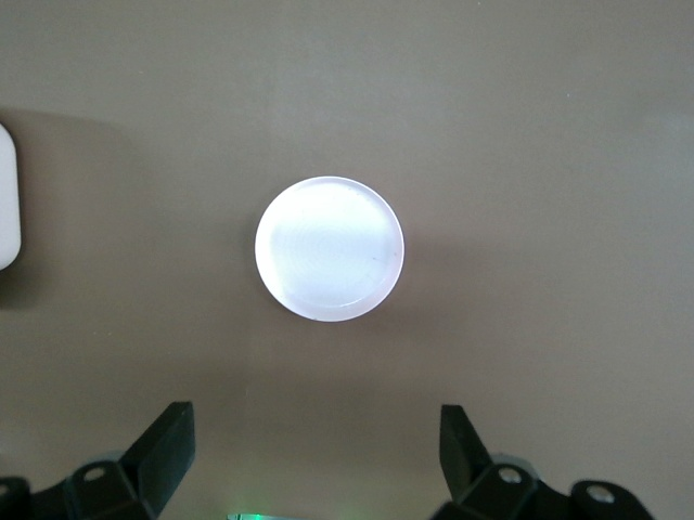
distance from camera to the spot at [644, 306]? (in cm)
About 55.8 cm from the camera.

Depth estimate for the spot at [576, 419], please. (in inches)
Looks like 23.5 in.

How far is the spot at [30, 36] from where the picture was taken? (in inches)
I'd estimate 19.1 in.

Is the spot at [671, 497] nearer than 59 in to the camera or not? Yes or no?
yes

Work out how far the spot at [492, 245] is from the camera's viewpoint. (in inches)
The camera is 21.2 in from the spot at [492, 245].

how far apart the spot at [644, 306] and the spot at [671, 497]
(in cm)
Estimated: 31.5 cm.

